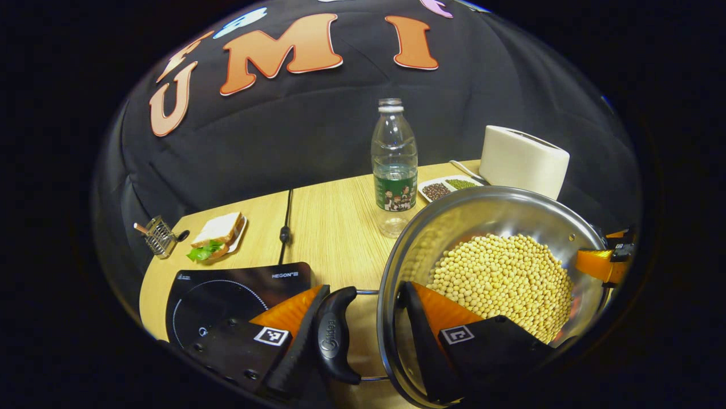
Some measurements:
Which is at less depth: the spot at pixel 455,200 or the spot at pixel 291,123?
The spot at pixel 455,200.

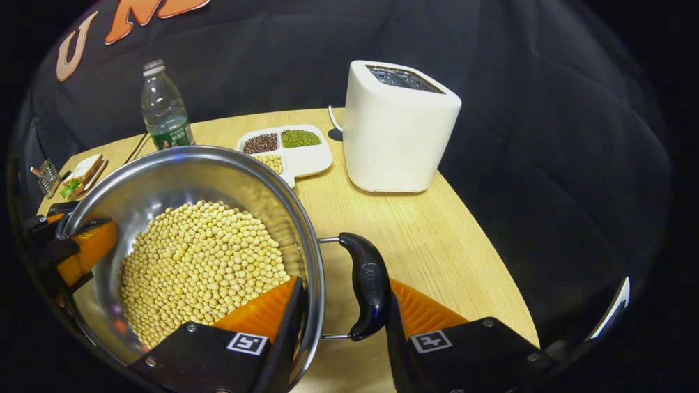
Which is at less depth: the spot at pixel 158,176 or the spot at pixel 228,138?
The spot at pixel 158,176.

